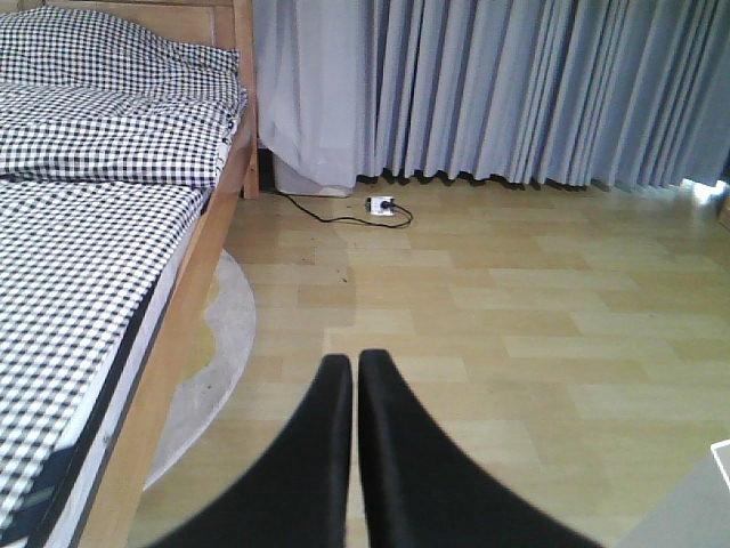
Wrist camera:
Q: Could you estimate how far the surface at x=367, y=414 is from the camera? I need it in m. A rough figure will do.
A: ~0.1 m.
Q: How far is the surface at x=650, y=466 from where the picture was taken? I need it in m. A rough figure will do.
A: ~1.3 m.
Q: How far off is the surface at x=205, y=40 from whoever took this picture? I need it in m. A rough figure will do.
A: ~2.1 m.
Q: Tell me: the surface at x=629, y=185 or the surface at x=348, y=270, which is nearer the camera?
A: The surface at x=348, y=270.
